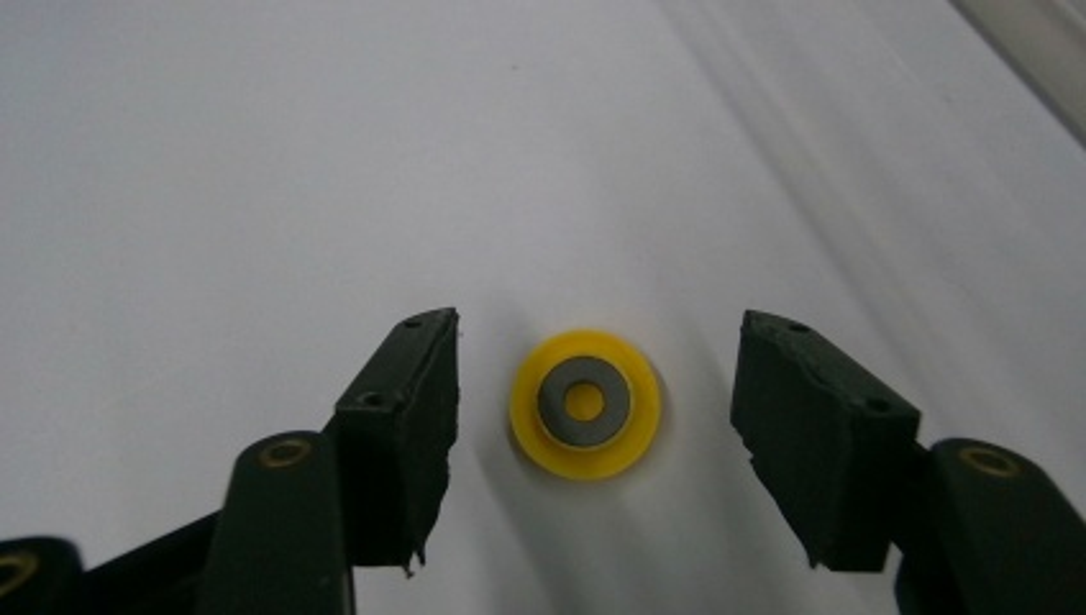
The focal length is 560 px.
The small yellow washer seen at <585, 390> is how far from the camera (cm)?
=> 11 cm
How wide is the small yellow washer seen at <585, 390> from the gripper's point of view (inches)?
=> 1 in
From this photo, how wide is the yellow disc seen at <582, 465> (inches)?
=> 1 in
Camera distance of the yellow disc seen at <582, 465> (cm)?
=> 11 cm
